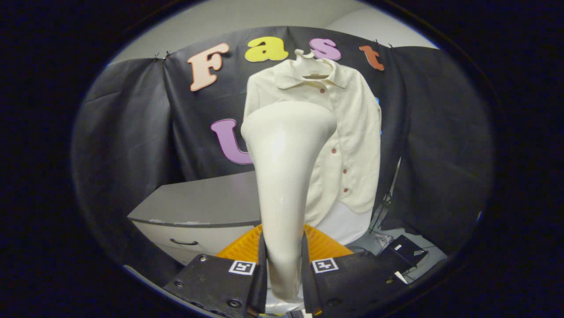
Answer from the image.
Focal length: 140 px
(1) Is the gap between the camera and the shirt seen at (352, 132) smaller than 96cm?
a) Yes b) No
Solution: a)
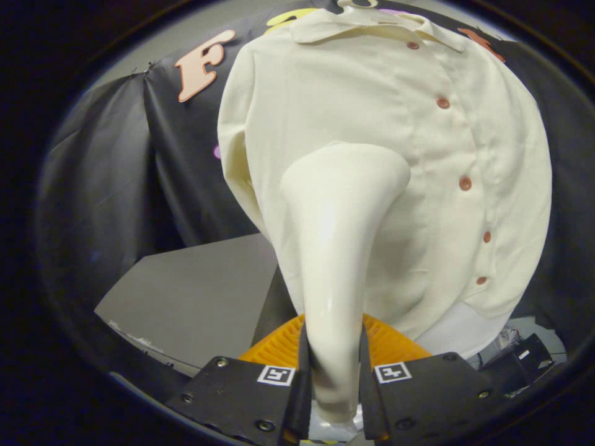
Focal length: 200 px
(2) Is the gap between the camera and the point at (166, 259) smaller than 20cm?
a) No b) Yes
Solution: a)
